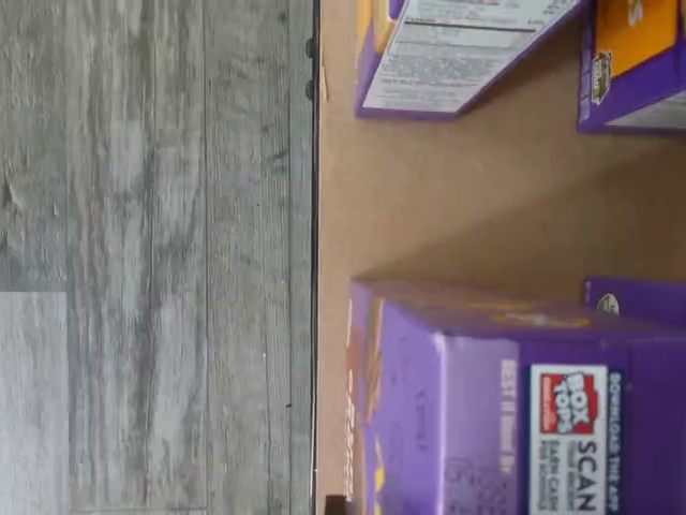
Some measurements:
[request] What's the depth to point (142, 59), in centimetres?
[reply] Approx. 36.0cm.
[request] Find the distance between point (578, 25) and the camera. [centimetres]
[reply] Approx. 30.5cm.
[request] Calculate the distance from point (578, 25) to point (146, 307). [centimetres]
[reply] Approx. 26.7cm.
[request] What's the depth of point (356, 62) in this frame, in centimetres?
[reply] Approx. 29.6cm.
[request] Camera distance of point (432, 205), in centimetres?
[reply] Approx. 30.7cm.
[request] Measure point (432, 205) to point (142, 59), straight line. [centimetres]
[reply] Approx. 18.5cm.
